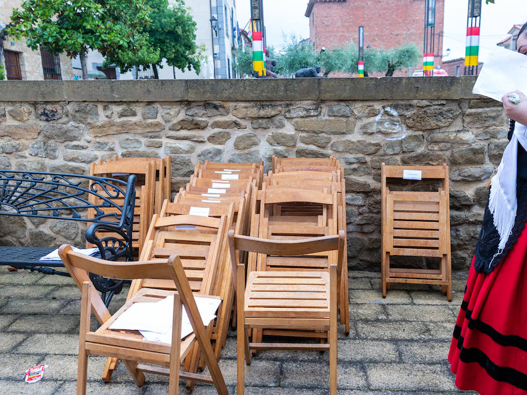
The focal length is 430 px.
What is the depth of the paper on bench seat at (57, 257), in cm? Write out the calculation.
Edges: (40, 258), (99, 249)
Real span ≈ 38.8 cm
Span in the image = √((99 - 40)² + (258 - 249)²) = 60 px
Depth = focal length · real span / span in the image = 430 · 38.8 / 60 = 278.1 cm
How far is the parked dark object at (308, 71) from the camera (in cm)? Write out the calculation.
Edges: (294, 73), (320, 70)
Real span ≈ 35.6 cm
Span in the image = √((320 - 294)² + (73 - 70)²) = 26 px
Depth = focal length · real span / span in the image = 430 · 35.6 / 26 = 588.8 cm
